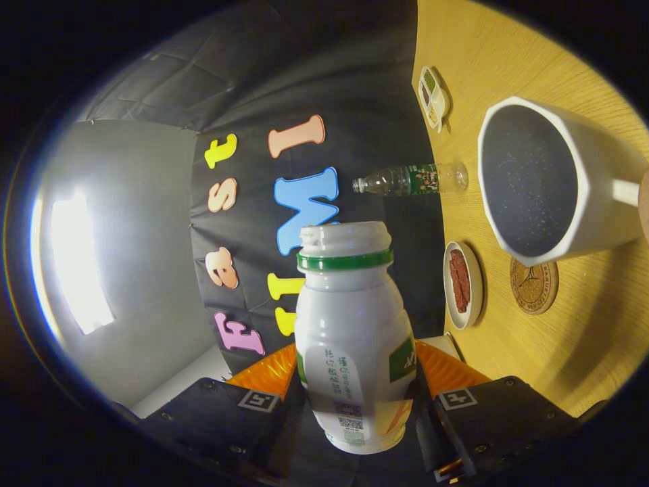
the white bottle at [353, 331] range from camera ... 0.07 metres
the point at [211, 292] vs the point at [297, 393] closest ... the point at [297, 393]
distance between the white bottle at [353, 331] and the point at [330, 286] ... 0.02 metres
depth excess of the point at [305, 221] over the point at [307, 289] ... 0.69 metres
